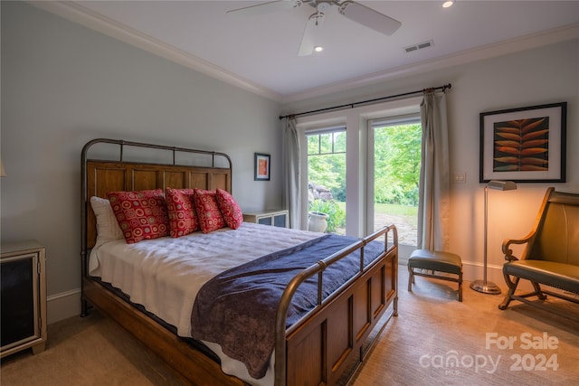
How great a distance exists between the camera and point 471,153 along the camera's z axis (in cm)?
320

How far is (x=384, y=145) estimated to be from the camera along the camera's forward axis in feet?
13.2

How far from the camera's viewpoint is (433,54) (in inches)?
125

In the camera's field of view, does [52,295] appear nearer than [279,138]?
Yes

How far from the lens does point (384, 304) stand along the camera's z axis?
208 centimetres

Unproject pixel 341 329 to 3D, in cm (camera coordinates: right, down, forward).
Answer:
(29, 76, 145)

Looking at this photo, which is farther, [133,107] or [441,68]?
[441,68]

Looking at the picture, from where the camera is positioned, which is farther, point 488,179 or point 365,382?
point 488,179

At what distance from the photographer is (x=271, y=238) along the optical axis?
2.37m

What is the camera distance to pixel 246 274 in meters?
1.43

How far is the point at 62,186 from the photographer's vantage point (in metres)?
2.33

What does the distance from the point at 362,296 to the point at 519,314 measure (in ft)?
6.05

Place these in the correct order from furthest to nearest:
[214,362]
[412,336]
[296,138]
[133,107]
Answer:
[296,138] → [133,107] → [412,336] → [214,362]

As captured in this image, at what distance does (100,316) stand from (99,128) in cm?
178

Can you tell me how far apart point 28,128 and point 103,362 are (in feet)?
6.37

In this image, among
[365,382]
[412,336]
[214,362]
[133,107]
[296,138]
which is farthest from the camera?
[296,138]

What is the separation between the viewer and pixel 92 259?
2.22 meters

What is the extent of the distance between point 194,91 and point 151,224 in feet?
6.26

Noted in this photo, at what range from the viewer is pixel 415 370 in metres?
1.70

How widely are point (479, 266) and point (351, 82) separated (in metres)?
3.02

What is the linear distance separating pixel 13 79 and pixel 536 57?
4967 millimetres

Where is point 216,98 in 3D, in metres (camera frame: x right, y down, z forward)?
(-1.02, -1.33, 3.65)

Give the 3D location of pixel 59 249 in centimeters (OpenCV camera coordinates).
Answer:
(-207, 50, 233)
